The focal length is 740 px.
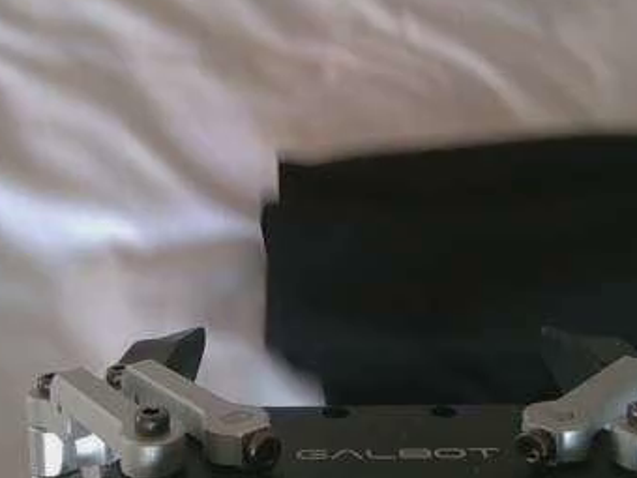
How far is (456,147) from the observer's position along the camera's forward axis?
401 millimetres

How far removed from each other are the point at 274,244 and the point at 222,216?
4.1 centimetres

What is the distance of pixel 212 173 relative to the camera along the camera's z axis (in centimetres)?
40.1

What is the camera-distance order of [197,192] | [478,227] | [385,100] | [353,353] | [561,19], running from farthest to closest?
[561,19], [385,100], [197,192], [478,227], [353,353]

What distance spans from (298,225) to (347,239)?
26 mm

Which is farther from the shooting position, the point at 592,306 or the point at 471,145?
the point at 471,145

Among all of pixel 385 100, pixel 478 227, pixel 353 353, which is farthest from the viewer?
pixel 385 100

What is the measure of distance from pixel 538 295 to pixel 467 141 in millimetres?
113

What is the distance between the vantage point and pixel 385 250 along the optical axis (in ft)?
1.145

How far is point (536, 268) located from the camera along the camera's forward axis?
339 mm

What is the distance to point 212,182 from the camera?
1.304 feet

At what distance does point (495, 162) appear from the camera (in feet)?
1.281

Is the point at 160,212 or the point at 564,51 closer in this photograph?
the point at 160,212

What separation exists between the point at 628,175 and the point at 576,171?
0.027m

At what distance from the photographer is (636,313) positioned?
1.065 feet

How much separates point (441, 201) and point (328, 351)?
10.0 cm

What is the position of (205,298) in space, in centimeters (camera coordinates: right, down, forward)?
(-5.3, 2.8, 35.3)

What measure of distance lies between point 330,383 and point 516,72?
241mm

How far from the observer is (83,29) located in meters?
0.481

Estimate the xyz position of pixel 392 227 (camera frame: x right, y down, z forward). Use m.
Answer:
(0.036, -0.006, 0.358)

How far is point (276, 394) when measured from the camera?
322 mm

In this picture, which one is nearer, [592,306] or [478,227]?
[592,306]

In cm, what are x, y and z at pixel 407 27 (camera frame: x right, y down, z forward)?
(5.9, -14.1, 48.0)
